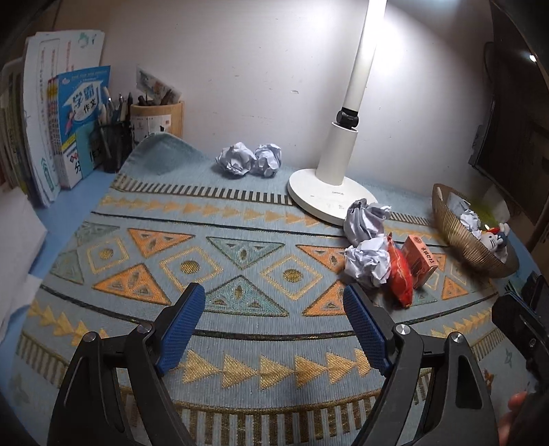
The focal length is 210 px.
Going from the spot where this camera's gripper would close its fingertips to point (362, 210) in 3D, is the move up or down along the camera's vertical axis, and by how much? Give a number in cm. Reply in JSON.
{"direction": "up", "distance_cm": 5.6}

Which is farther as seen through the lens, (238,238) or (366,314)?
(238,238)

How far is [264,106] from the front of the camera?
1.074 feet

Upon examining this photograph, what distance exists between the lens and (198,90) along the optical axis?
0.30 metres

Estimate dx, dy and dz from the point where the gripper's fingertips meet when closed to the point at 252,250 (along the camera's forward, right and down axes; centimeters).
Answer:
(8.9, -2.0, -1.2)

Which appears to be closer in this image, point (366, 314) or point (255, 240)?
point (366, 314)

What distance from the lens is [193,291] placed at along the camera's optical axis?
0.329 feet

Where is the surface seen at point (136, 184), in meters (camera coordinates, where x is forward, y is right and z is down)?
(0.277, -0.213, -0.070)

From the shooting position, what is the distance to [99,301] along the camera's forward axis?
13.3cm

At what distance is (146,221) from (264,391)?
0.22m

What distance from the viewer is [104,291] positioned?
14.2 centimetres

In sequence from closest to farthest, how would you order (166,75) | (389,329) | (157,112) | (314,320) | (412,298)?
(389,329) < (314,320) < (412,298) < (157,112) < (166,75)

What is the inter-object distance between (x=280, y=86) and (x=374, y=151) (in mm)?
228

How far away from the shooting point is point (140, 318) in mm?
136

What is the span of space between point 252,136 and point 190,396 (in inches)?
15.14

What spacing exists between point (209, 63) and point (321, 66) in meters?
0.20

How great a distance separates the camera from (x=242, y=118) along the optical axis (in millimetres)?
338

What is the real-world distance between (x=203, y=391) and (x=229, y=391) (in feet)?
0.06

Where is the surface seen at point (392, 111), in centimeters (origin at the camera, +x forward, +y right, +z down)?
(32.4, 24.1, -23.5)

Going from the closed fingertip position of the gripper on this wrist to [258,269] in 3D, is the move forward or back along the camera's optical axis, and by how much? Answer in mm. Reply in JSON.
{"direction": "forward", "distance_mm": 72}

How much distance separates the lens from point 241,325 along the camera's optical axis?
15.4 cm

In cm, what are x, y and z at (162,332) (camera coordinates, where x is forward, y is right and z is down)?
(6.8, -4.3, 4.1)

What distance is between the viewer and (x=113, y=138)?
0.27 metres

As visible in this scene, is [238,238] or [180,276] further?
[238,238]

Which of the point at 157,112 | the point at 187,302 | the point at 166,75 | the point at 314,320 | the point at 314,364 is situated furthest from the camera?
the point at 166,75

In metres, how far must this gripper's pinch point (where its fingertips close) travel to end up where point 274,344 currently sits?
0.06

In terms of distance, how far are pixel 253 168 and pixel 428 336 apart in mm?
338
